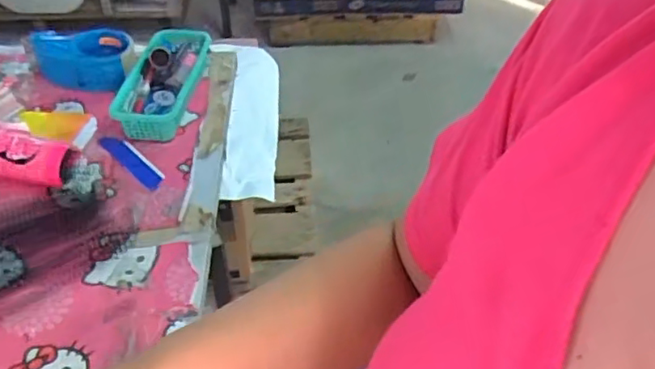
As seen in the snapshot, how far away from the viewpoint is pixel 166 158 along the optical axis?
79.4 centimetres

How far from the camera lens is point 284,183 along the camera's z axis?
5.455 feet

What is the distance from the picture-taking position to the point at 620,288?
0.692ft

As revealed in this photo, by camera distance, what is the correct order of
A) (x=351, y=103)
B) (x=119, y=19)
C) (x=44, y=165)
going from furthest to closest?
(x=119, y=19)
(x=351, y=103)
(x=44, y=165)

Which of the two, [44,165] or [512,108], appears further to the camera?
[44,165]

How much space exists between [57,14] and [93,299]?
6.381ft

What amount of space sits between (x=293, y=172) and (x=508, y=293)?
1454 millimetres

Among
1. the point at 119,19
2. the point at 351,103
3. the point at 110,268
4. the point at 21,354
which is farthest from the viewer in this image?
the point at 119,19

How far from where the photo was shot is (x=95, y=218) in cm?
70.3

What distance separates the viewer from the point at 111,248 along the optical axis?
675 millimetres

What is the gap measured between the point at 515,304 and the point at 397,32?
216.9 centimetres

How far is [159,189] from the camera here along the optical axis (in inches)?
29.40

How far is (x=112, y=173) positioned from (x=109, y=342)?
0.25m

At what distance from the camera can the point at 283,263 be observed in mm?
1475

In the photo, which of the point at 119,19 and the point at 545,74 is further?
the point at 119,19

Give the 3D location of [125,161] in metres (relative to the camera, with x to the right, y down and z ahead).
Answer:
(-0.259, -0.030, 0.782)

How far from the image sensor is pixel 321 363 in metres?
0.41

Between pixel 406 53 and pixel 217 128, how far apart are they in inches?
62.08

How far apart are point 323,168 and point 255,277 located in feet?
1.50

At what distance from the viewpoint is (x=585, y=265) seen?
22.4 cm

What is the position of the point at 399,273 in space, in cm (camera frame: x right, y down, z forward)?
(5.2, 6.4, 43.7)

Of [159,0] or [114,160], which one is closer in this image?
[114,160]

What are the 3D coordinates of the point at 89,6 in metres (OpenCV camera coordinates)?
(-0.870, -0.652, 2.229)
